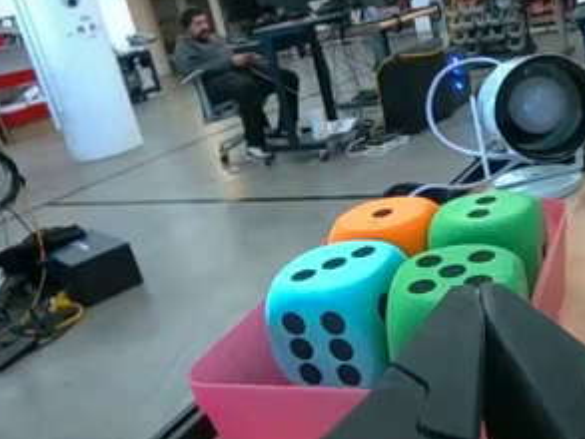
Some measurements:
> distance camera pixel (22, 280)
3.53 metres
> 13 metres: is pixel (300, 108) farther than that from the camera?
no
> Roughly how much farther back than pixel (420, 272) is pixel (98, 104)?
5.39 metres
